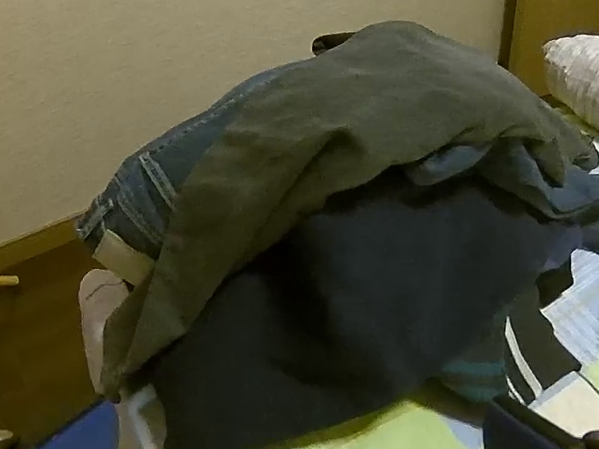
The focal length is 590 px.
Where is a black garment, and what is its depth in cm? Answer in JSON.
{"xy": [387, 282], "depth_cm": 46.6}
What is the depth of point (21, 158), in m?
1.44
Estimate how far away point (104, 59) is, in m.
1.40
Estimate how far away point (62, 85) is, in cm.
138.5
